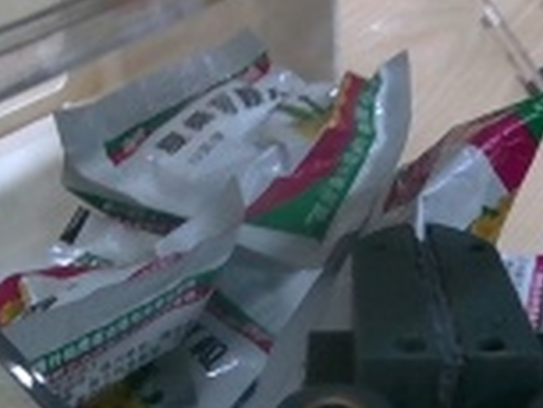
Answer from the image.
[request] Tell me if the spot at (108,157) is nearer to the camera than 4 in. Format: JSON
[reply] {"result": false}
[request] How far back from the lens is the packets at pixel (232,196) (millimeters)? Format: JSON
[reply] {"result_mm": 167}
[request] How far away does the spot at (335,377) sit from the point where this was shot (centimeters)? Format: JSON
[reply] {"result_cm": 8.6}
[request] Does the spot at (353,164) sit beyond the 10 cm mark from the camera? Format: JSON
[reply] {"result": true}
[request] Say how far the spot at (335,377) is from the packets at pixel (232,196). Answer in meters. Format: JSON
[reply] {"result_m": 0.085}
